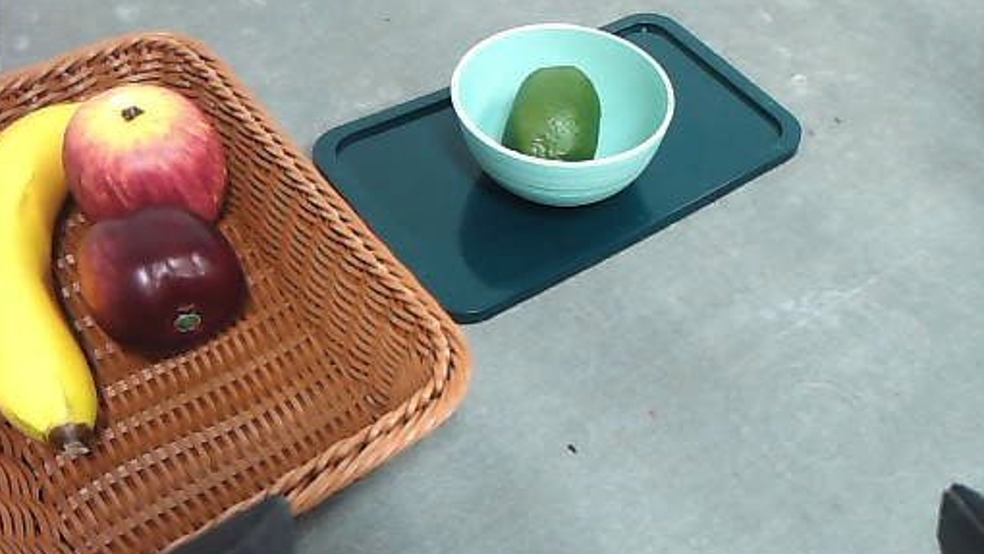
Please estimate how far the dark green avocado lies ahead of the gripper tips along its pointing axis. [cm] Just the number. Answer: 37.6
What forward advance puts the fingertips level with the red apple (cm)? Just the number. Answer: 28.8
Which way, and how far, should the hand shift sideways to be centered on the dark green avocado (cm)? Just the number. Count left as positive. Answer: 3.8
What's the distance between the gripper's fingertips and the banana (cm)? Just the number. Answer: 35.1
Depth reading at the dark purple fruit (cm)? Just the number. Answer: 36.8
Does the direction the gripper faces take it within 4 cm of the dark tray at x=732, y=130? Answer: No
I'm aiming for the dark purple fruit: left or right from here? Answer: left
Which way to the red apple from the tool tip, left or right? Answer: left
